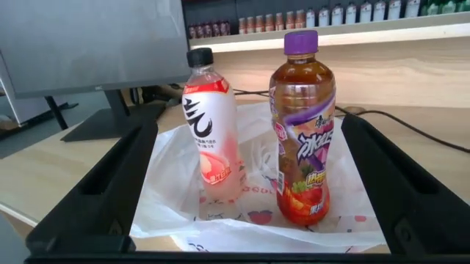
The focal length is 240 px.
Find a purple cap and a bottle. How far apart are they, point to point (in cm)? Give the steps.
Purple cap: at (301, 40), depth ≈ 20.8 cm
Bottle: at (302, 87), depth ≈ 21.5 cm
Gap in the image plane ≈ 4.0 cm
Depth gap = 21.5 - 20.8 = 0.7 cm
Total distance = sqrt(gap in the image plane^2 + depth gap^2) = sqrt(4.0^2 + 0.7^2) = 4.1 cm
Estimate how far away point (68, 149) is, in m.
0.581
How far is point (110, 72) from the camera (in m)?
0.588
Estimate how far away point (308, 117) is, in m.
0.220
